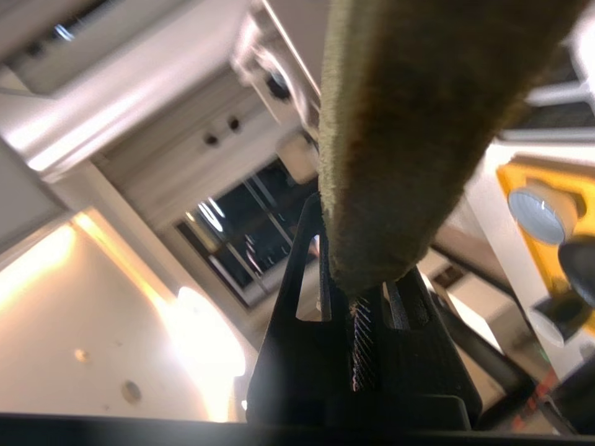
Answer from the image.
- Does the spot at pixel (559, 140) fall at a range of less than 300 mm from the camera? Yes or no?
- no
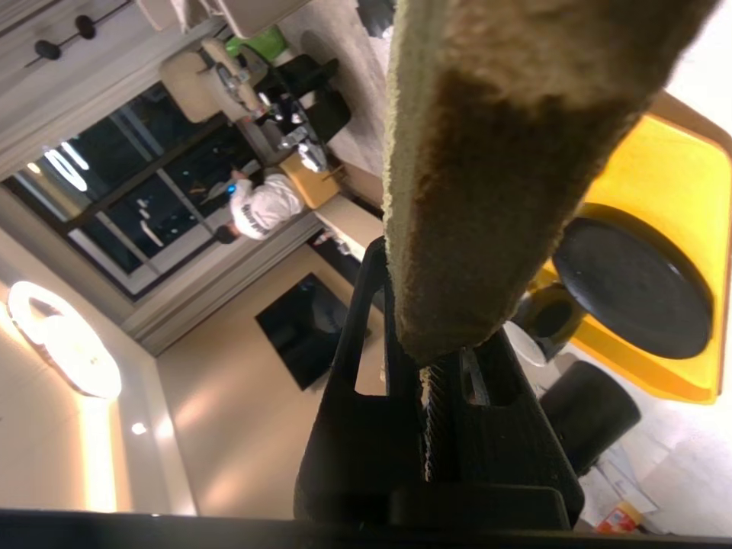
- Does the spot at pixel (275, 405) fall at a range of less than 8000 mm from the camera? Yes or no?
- yes
